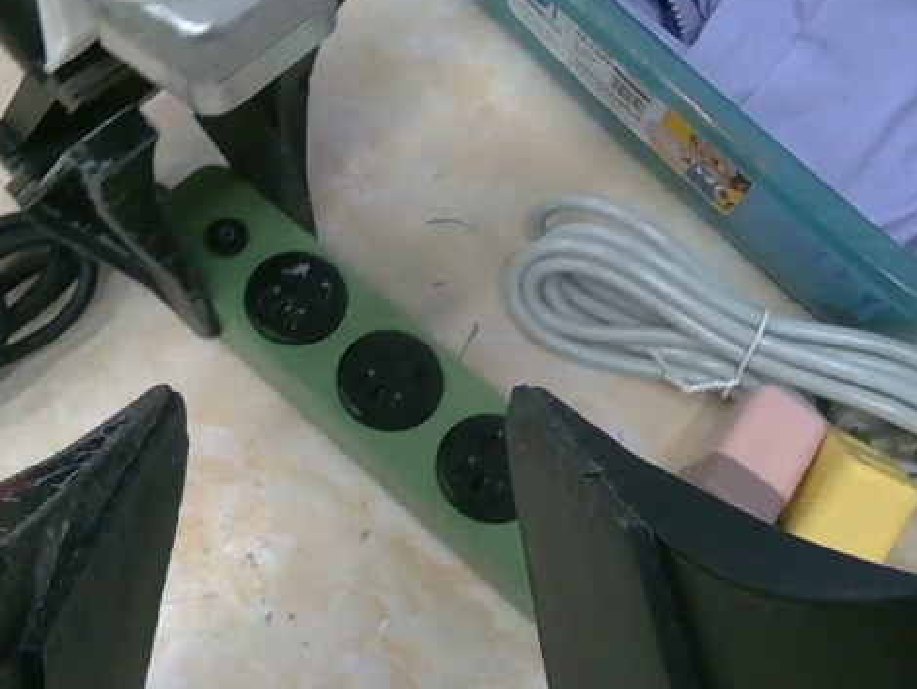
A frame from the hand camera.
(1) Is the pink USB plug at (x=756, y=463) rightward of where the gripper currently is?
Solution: Yes
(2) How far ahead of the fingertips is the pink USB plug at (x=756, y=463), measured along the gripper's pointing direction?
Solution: About 5.2 cm, forward only.
